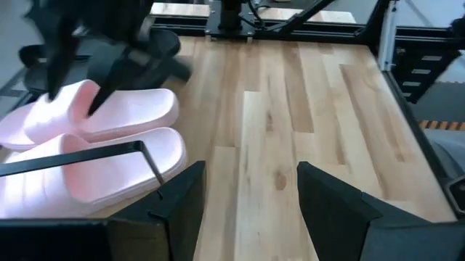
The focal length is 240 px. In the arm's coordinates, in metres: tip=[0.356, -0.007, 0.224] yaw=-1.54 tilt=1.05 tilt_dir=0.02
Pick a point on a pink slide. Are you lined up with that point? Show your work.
Pink slide: pixel (136, 112)
Spot straight below the gripper: below the picture
Gap right in the picture: about -0.158 m
Gap up in the picture: about 0.198 m
Picture right, in the arm's axes = (cos(yaw), sin(yaw)) = (cos(-1.54), sin(-1.54)) = (0.031, -1.000)
Picture up, in the arm's axes = (-sin(yaw), cos(yaw)) = (1.000, 0.031)
Move = gap right * picture right + gap up * picture up = -0.158 * (0.031, -1.000) + 0.198 * (1.000, 0.031) = (0.193, 0.164) m
Target = tip + move = (0.356, -0.007) + (0.193, 0.164) = (0.549, 0.157) m
Distance to move = sqrt(0.193^2 + 0.164^2) = 0.253 m
Lined up (within 0.02 m)? 0.253 >= 0.02, so no
